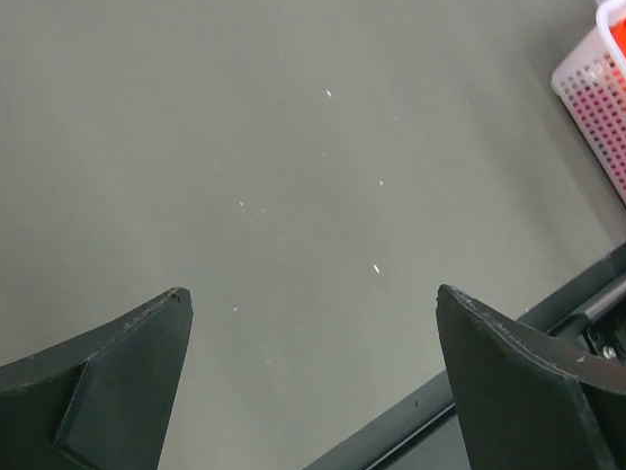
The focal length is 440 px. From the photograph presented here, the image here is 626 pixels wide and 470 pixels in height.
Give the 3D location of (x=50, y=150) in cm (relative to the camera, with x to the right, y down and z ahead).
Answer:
(-21.1, -6.8, 34.8)

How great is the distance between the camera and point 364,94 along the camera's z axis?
47.4 centimetres

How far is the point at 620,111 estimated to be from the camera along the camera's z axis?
0.528 metres

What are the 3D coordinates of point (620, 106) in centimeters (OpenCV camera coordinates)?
(36.9, -15.4, 52.5)

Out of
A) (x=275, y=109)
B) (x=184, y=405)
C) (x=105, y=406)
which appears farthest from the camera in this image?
(x=275, y=109)

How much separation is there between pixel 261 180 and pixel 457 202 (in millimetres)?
221

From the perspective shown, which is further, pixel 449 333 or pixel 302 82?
pixel 302 82

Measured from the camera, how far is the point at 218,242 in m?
0.379

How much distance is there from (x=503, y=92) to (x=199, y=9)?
374 millimetres

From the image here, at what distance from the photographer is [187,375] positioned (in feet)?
1.129

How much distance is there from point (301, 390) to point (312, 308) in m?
0.071

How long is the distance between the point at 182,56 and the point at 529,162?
0.416m

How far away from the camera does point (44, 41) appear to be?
369mm

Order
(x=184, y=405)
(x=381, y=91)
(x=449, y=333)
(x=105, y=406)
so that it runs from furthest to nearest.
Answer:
(x=381, y=91)
(x=184, y=405)
(x=449, y=333)
(x=105, y=406)

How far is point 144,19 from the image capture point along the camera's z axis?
40.6cm

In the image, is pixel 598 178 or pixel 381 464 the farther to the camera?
pixel 598 178

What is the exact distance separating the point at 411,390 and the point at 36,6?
477 mm

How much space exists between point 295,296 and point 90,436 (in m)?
0.310

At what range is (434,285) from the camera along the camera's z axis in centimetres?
44.7

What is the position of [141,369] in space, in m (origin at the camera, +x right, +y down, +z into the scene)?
(-0.042, 0.033, 0.106)

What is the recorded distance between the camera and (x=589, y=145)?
0.590 m

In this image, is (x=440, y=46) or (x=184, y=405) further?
(x=440, y=46)

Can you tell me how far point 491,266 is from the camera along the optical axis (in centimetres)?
48.0
